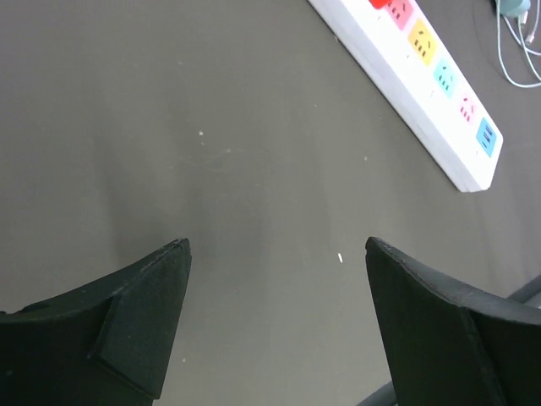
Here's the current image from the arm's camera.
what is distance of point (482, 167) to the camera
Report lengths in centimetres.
33.3 cm
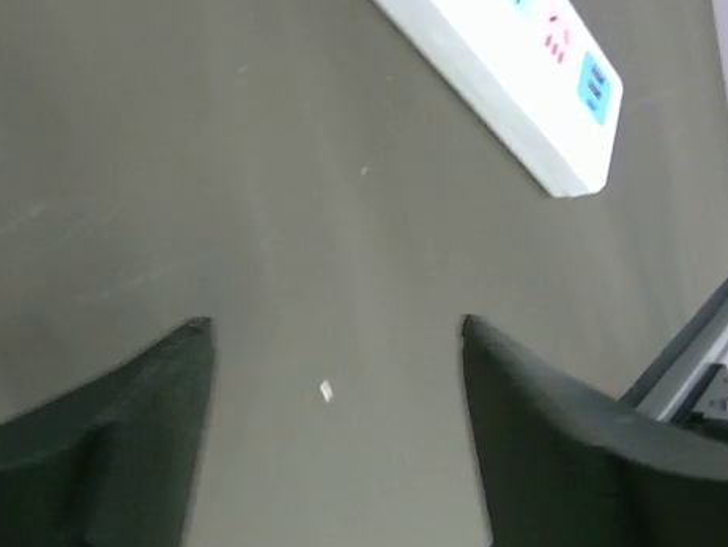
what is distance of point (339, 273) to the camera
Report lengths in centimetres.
24.3 cm
